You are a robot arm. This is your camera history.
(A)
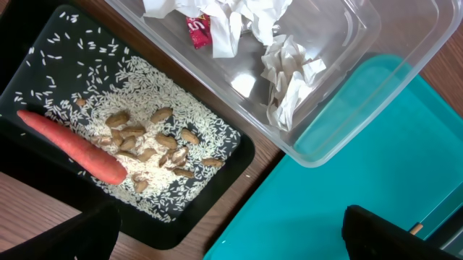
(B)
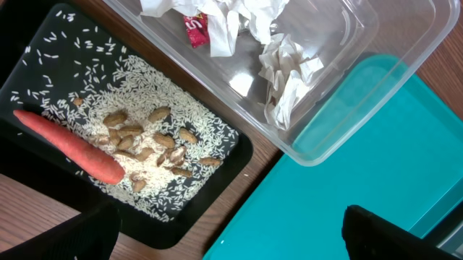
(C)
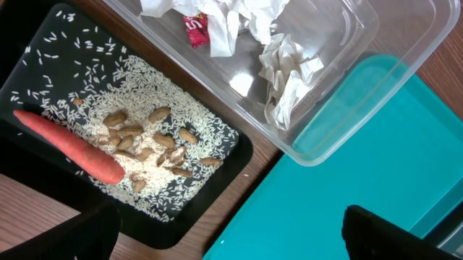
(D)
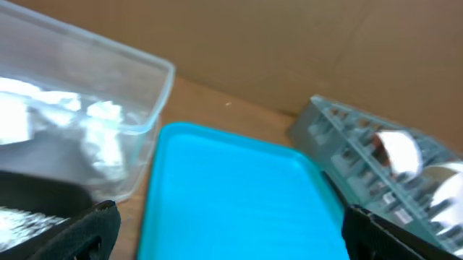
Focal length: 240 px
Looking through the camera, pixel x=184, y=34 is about 53.5cm away.
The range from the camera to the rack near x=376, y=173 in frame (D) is 35.4cm.
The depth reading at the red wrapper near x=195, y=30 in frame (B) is 22.7cm.
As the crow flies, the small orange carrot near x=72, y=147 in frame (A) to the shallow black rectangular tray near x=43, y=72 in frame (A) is 8.6cm.
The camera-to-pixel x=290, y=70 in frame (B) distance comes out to 22.8cm.
